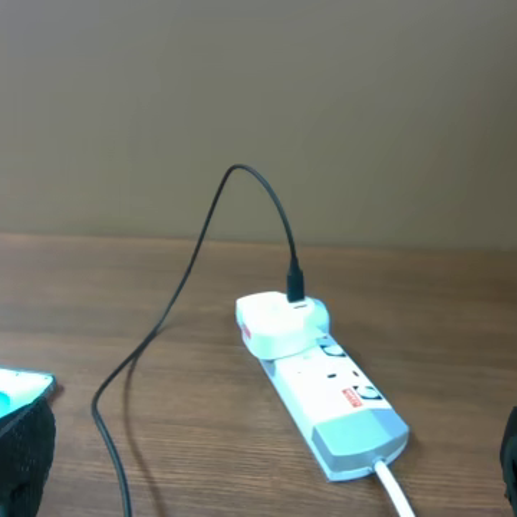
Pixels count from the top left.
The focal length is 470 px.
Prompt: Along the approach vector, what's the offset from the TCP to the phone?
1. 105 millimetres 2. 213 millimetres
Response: 2. 213 millimetres

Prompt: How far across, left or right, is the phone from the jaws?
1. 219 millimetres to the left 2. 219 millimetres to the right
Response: 1. 219 millimetres to the left

